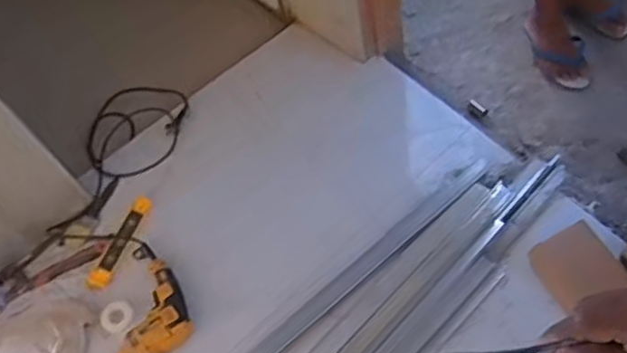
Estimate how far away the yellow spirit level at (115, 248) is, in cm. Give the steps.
Edge pixels: (145, 196), (93, 289)
True size: about 24.6 cm
Size in pixels = sqrt((145 - 93)^2 + (289 - 196)^2) = 107 px
Focal length: about 690 px
Depth = focal length * true size / size in pixels = 690 * 24.6 / 107 = 158.6 cm
